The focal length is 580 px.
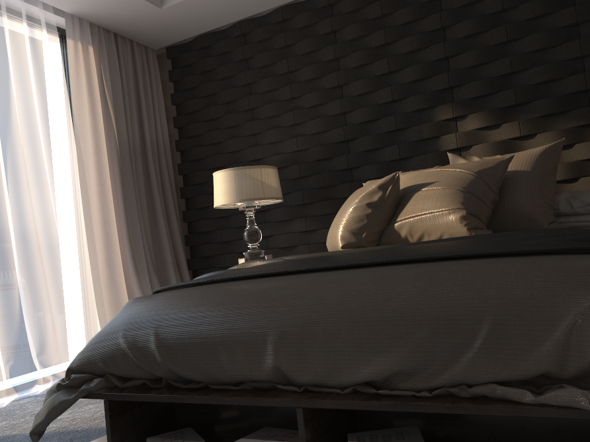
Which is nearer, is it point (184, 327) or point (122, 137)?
point (184, 327)

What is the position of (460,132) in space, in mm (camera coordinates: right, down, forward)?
(1052, -562, 3605)

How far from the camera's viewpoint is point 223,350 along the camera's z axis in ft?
6.06

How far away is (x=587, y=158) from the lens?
3.20 metres

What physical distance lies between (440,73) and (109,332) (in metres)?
2.60

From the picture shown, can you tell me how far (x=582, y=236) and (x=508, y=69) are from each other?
2084 mm

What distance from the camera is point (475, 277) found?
1527 mm

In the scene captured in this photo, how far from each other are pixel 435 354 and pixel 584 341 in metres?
0.36

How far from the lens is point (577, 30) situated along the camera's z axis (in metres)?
3.24

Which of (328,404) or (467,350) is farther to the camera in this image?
(328,404)

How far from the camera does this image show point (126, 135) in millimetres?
4530

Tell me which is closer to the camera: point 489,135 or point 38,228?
point 489,135

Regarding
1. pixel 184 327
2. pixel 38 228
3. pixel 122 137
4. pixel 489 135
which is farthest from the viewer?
pixel 122 137

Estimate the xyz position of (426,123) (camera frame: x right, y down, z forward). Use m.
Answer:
(0.87, -0.65, 3.77)

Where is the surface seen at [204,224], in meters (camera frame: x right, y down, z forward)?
(-0.72, 0.03, 4.80)

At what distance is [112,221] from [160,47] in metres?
1.66

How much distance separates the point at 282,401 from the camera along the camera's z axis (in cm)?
168

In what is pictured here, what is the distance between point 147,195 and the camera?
476 cm

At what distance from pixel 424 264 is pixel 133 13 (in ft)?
11.2

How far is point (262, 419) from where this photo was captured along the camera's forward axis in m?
2.10

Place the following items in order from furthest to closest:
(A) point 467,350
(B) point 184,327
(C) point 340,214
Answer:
(C) point 340,214 → (B) point 184,327 → (A) point 467,350

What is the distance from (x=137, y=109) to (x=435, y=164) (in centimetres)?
251

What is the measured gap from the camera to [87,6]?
4121mm
